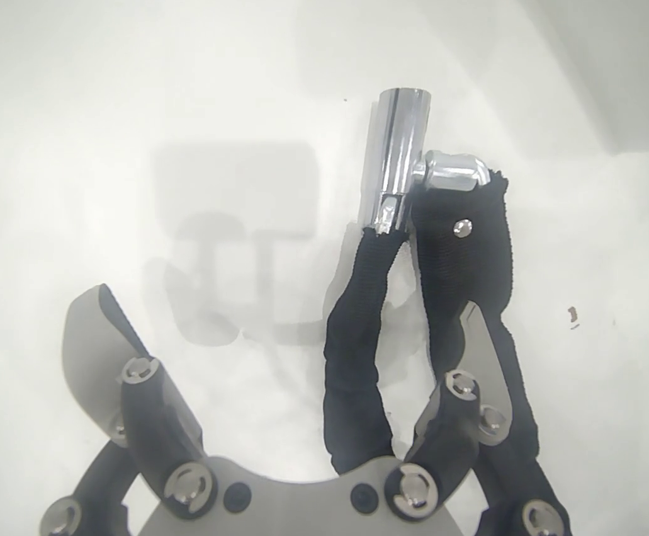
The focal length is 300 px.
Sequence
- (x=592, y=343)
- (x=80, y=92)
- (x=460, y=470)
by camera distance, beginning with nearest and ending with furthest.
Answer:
(x=460, y=470) → (x=80, y=92) → (x=592, y=343)

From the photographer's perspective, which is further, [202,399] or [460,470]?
[202,399]

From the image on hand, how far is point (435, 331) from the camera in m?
0.136

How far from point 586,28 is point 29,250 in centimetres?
26.4

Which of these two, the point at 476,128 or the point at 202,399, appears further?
the point at 202,399

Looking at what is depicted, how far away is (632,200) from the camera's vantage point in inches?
5.28

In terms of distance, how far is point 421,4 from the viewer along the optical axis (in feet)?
0.387

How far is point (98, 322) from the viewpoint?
8.2 cm

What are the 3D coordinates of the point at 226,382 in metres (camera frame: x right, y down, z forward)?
(-0.052, 0.061, 0.152)

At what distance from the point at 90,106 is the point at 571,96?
0.199m

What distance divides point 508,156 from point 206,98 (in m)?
0.126

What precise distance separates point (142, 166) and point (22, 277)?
89 millimetres

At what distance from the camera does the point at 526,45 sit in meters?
0.122

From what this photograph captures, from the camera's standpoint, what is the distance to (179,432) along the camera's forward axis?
0.068m

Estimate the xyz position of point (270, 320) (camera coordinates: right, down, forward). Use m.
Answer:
(-0.026, 0.026, 0.145)

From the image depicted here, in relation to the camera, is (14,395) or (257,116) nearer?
(257,116)

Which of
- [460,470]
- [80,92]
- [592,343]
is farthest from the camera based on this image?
[592,343]

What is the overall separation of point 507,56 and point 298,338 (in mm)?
147

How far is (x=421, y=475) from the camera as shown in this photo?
0.060m

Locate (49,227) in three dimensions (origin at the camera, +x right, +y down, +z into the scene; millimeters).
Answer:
(-131, -20, 132)

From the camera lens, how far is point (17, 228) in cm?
13.1

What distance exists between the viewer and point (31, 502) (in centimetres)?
17.3

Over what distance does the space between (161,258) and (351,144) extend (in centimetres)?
9.9
